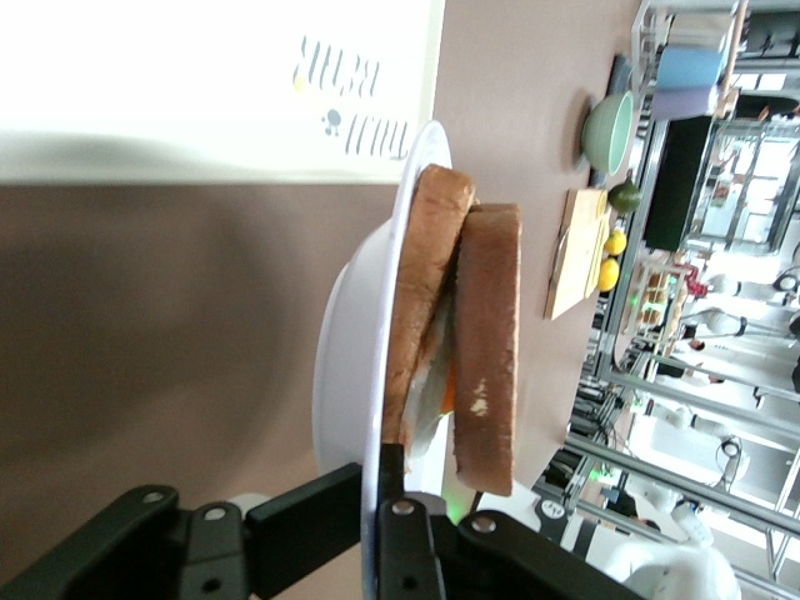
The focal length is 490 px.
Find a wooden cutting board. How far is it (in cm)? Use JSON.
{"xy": [584, 221], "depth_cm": 92.7}
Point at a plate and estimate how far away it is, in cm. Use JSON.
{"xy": [356, 321], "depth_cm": 17.1}
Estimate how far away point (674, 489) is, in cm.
133.1
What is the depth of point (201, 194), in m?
0.26
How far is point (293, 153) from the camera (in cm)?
29.7
